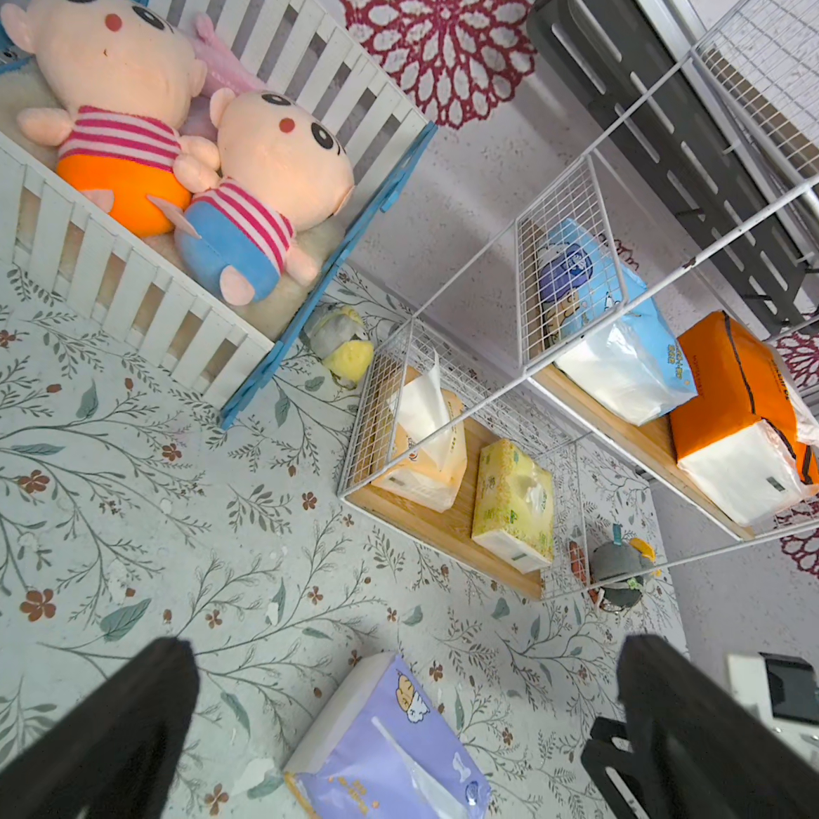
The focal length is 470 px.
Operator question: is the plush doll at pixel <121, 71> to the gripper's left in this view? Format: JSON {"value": true}
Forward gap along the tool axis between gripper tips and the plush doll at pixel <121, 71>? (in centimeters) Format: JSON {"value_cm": 34.4}
